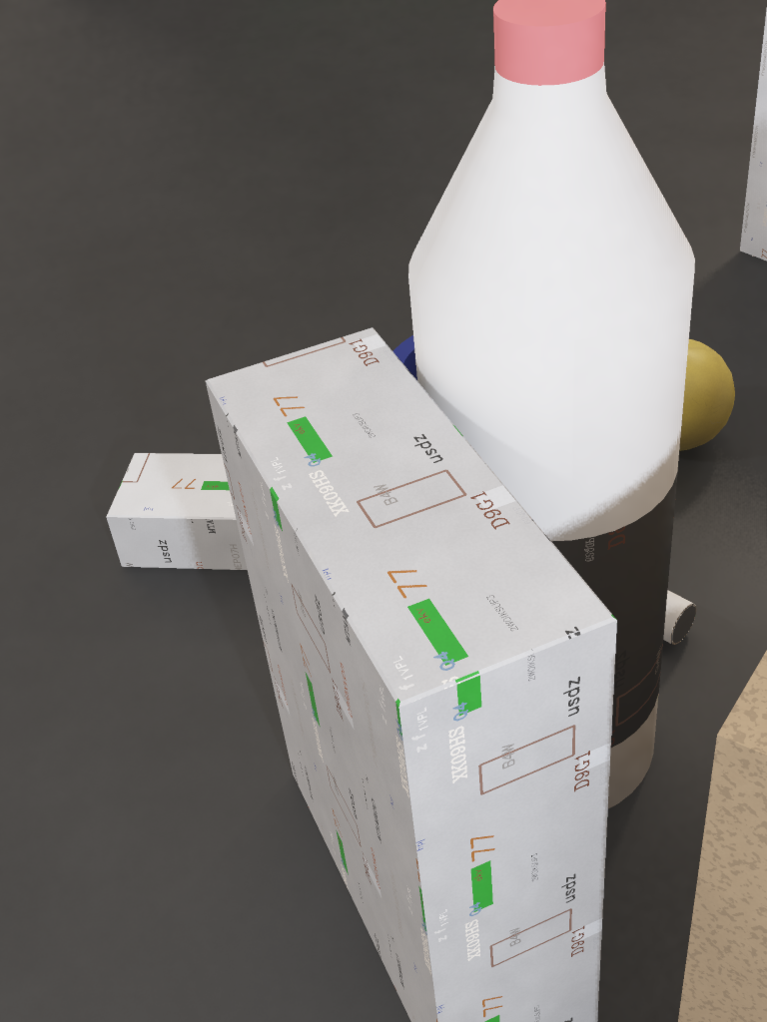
What's the depth of the bottle at (567, 332) in this frame? Reply in plain English.
The depth is 0.355 meters.
From this vantage point, how far off is the box at (427, 682)? Reply in plain English.
Approximately 0.296 meters.
Which object lies further away from the lens, the surface at (158, 559) or the surface at (599, 654)? Reply in plain English.
Farther: the surface at (158, 559)
What depth does the camera see the surface at (167, 454) at? Reply in plain English.
It's roughly 0.656 meters from the lens.
Please verify whether the lens is less than 0.2 meters from the surface at (338, 604).
No.
Does the surface at (297, 707) fall at a range of less than 0.19 meters from the camera?
No.
